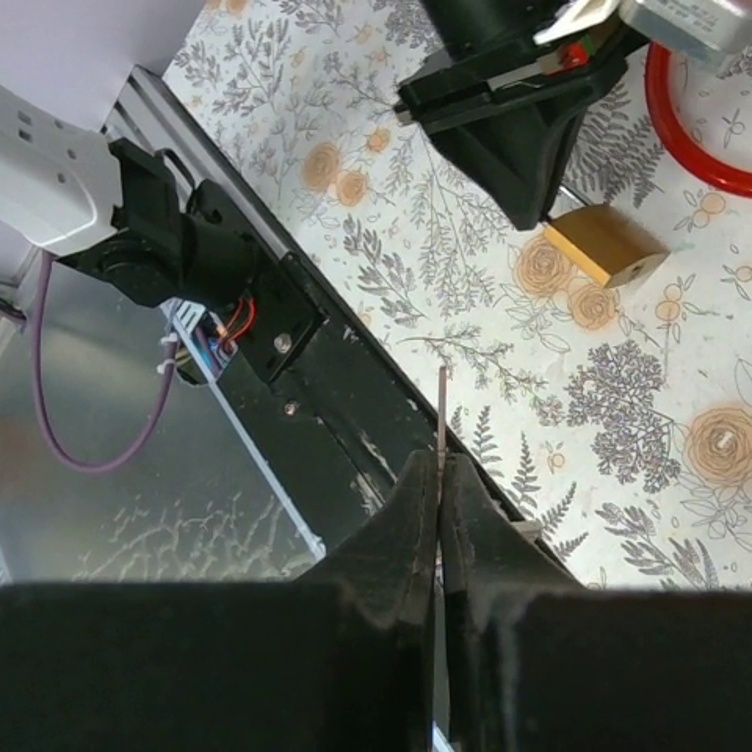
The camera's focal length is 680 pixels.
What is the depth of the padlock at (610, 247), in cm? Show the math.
Actual size ≈ 5.4 cm
Edges: (566, 212), (644, 275)
Size in pixels = sqrt((644 - 566)^2 + (275 - 212)^2) = 100 px
Distance = focal length * actual size / size in pixels = 680 * 5.4 / 100 = 36.7 cm
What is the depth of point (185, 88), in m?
0.632
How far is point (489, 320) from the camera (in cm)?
42.2
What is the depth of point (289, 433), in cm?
49.5
